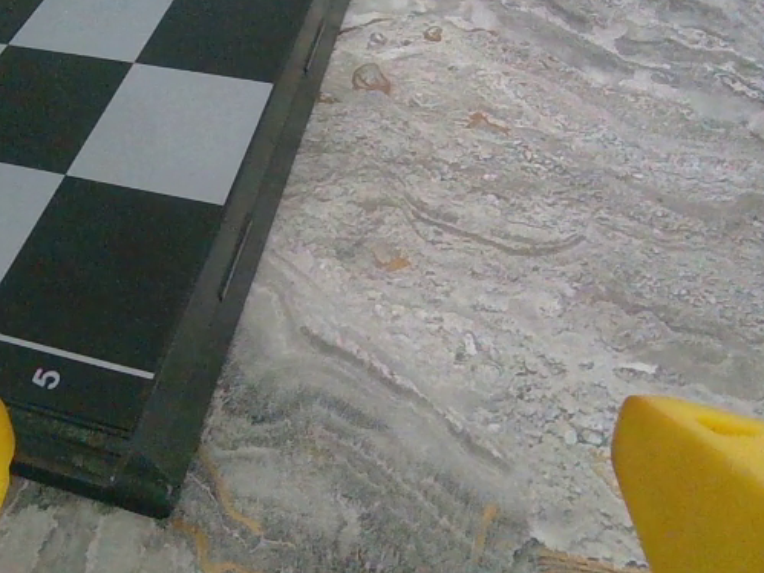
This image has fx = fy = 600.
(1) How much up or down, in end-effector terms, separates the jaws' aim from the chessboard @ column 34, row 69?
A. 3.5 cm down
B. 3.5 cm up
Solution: B
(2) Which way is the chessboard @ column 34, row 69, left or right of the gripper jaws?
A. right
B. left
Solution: B
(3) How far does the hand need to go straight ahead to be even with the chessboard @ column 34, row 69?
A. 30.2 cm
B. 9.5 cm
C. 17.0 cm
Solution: B
